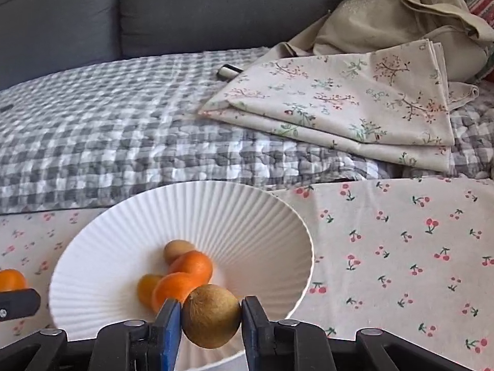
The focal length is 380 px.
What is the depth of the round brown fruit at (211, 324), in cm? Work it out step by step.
True span ≈ 2.4 cm
Endpoints: (211, 284), (211, 349)
Span in the image = 349 − 284 = 65 px
Distance = focal length × true span / span in the image = 380 × 2.4 / 65 = 14.0 cm
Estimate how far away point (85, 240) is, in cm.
34.0
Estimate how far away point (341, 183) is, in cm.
36.3
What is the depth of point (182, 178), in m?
0.42
